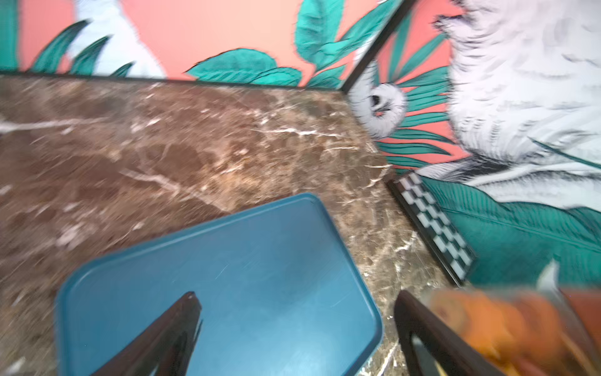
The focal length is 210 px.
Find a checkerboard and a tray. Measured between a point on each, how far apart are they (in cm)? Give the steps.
Checkerboard: pixel (432, 224), depth: about 55.4 cm
Tray: pixel (259, 260), depth: about 32.5 cm
Difference in the image plane: about 41.6 cm
Depth difference = 55.4 - 32.5 = 22.9 cm
Straight-line distance = sqrt(difference in the image plane^2 + depth difference^2) = sqrt(41.6^2 + 22.9^2) = 47.5 cm
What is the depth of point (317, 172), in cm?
49.1
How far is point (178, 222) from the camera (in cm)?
30.4
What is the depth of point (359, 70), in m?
0.740
